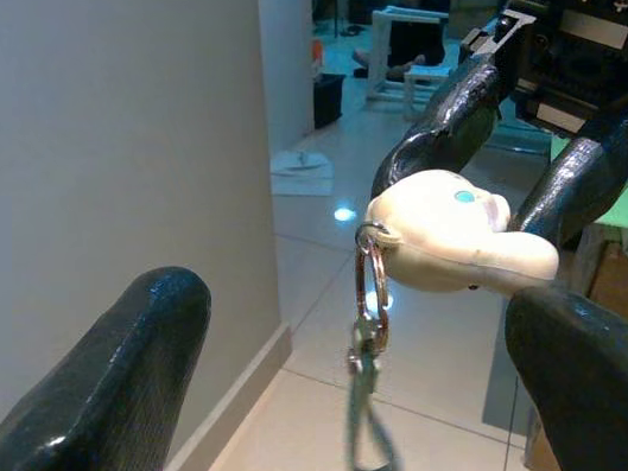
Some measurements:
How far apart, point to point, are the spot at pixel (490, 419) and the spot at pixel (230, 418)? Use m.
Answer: 0.533 m
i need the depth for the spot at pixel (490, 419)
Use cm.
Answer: 98.1 cm
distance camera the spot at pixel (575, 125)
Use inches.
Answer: 6.4 in
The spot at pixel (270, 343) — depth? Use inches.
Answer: 41.4 in
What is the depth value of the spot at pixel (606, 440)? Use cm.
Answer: 7.1 cm
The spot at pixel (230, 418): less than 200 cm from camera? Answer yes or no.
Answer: yes
